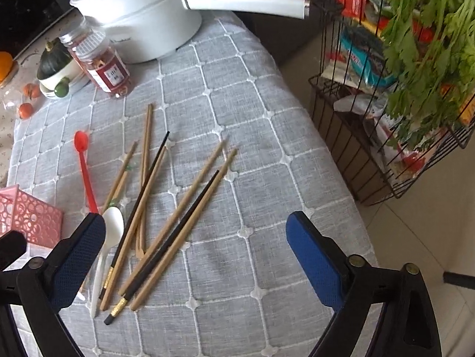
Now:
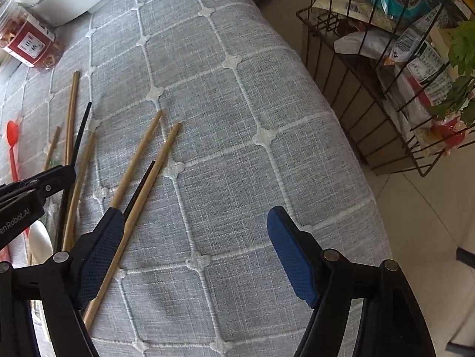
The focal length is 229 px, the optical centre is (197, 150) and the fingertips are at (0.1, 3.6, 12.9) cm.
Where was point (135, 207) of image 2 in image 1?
[204, 198]
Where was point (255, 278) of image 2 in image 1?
[281, 242]
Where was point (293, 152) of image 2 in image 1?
[303, 168]
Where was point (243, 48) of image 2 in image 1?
[275, 106]
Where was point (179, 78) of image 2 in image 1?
[235, 121]
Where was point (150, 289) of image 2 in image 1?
[209, 254]
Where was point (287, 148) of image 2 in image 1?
[299, 166]
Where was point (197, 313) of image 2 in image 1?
[242, 270]
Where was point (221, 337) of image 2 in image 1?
[258, 286]
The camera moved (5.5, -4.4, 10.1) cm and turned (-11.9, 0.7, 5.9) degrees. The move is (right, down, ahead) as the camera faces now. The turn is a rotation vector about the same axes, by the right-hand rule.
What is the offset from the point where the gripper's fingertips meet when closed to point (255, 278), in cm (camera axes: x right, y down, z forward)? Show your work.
Match in image 1: (281, 242)
Lens distortion: large, but it mostly cancels out here
Without the rotation = (281, 242) rotated by (11.9, -0.7, -5.9) degrees = (280, 182)
Shift in y = 182 − 278 = -96 px
Pixels from centre = 182 − 150 = 32 px
Depth = (focal length × move down − pixels from centre × move ahead) ÷ shift = (229 × (-4.4) − 32 × 10.1) ÷ (-96) = (-1007.6 − 323.2) ÷ (-96) = -1330.8 ÷ (-96) = 13.9 cm
Right of the camera ≈ 4.1 cm
Down from the camera ≈ 9.0 cm
Offset = (right, down, depth) − fingertips = (4.1, 9.0, 13.9) − (0.1, 3.6, 12.9) = (4.0, 5.4, 1.0) cm
Between the fingers? no
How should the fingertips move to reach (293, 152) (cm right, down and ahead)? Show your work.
Match in image 1: (303, 168)
Lens distortion: small
Without the rotation = (303, 168) rotated by (11.9, -0.7, -5.9) degrees = (300, 109)
Shift in y = 109 − 152 = -43 px
Pixels from centre = 109 − 150 = -41 px
Depth = (focal length × move down − pixels from centre × move ahead) ÷ shift = (229 × (-4.4) − (-41) × 10.1) ÷ (-43) = (-1007.6 − (-414.1)) ÷ (-43) = -593.5 ÷ (-43) = 13.8 cm
Right of the camera ≈ 6.3 cm
Down from the camera ≈ 0.2 cm
Offset = (right, down, depth) − fingertips = (6.3, 0.2, 13.8) − (0.1, 3.6, 12.9) = (6.2, -3.4, 0.9) cm
Between the fingers? no
